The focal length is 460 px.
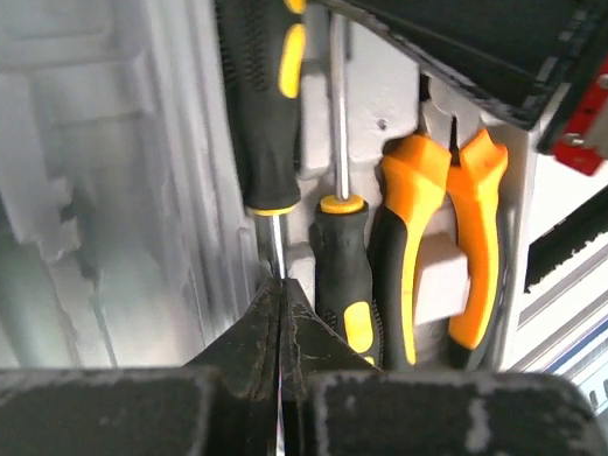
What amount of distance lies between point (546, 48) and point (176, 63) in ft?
0.28

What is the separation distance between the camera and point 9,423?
3.1 centimetres

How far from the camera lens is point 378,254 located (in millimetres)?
163

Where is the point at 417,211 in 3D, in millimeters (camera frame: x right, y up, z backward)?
(38, 6, -156)

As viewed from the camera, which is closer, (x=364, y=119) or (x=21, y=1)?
(x=21, y=1)

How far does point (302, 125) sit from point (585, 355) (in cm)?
23.2

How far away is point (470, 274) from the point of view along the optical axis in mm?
183

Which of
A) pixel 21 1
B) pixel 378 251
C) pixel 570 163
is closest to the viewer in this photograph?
pixel 570 163

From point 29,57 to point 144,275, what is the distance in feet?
0.22

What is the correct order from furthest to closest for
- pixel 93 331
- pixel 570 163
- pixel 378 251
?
1. pixel 378 251
2. pixel 93 331
3. pixel 570 163

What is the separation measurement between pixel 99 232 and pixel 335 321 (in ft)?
0.26

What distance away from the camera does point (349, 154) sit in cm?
14.5

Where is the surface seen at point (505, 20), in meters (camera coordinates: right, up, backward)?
(0.037, 0.038, -0.084)

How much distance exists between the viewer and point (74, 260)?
129 mm

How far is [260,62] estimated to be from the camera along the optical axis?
0.12 meters

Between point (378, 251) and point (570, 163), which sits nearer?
point (570, 163)

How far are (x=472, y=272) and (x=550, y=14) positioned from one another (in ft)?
0.39

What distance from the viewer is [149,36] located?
0.12 metres

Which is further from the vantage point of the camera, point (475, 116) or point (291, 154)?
point (475, 116)

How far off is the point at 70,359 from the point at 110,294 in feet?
0.09

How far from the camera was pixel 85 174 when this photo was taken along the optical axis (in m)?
0.12

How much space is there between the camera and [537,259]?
0.23m

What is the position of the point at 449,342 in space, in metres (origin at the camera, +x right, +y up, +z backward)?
(0.064, -0.050, -0.201)
